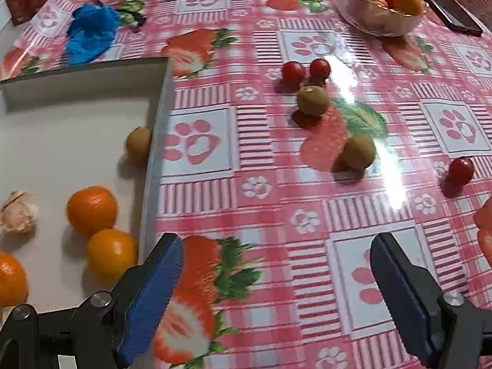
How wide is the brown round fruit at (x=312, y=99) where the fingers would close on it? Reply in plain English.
I'd put it at 2.6 cm.
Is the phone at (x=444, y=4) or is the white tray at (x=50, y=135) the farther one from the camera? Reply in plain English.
The phone is deeper.
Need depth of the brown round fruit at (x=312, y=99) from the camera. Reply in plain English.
It's roughly 23.6 cm from the lens.
